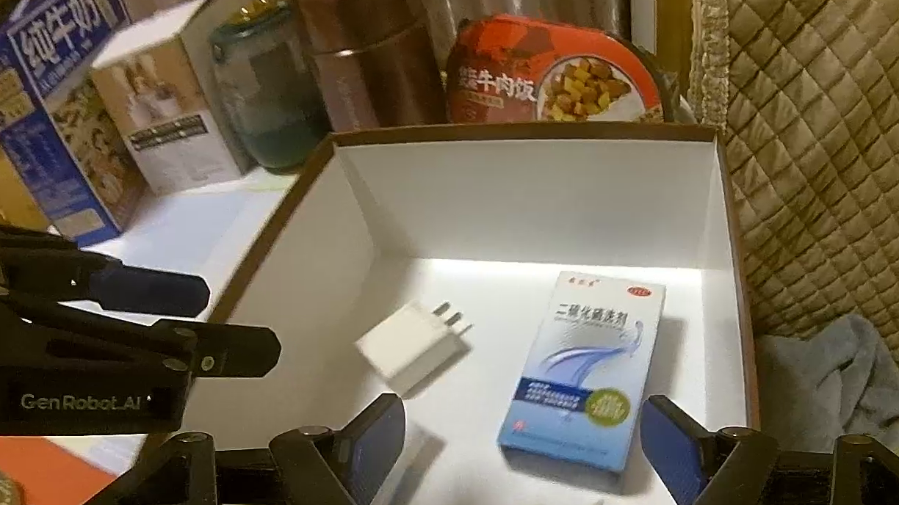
Q1. Find the distance between the quilted beige cover at pixel (881, 95) and the camera.
A1. About 15.6 in.

Q2. More than 1 in wide: is that true of the white plug charger at pixel (412, 340)? True or false?
A2. True.

Q3. the white plug charger at pixel (412, 340) vs the brown vacuum flask at pixel (367, 19), which is further away
A3. The brown vacuum flask.

